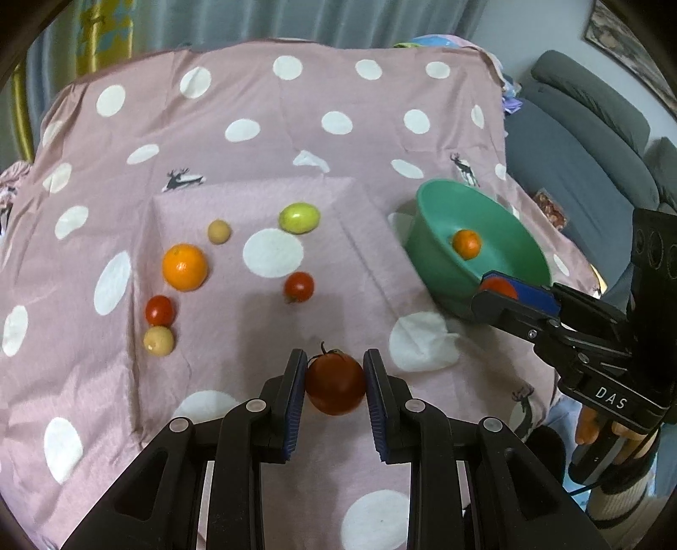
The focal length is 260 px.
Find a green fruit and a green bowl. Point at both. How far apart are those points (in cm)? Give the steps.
Green fruit: at (299, 218), depth ≈ 28.3 cm
Green bowl: at (449, 207), depth ≈ 34.5 cm
Gap in the image plane ≈ 21.3 cm
Depth gap = 34.5 - 28.3 = 6.2 cm
Straight-line distance = √(gap in the image plane² + depth gap²) = √(21.3² + 6.2²) = 22.2 cm
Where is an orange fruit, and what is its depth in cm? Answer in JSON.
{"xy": [184, 262], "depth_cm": 20.7}
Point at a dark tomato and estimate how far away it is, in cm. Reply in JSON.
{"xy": [158, 308], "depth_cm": 19.0}
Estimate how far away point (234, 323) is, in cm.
22.6
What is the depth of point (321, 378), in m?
0.105
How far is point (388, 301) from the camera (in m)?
0.256
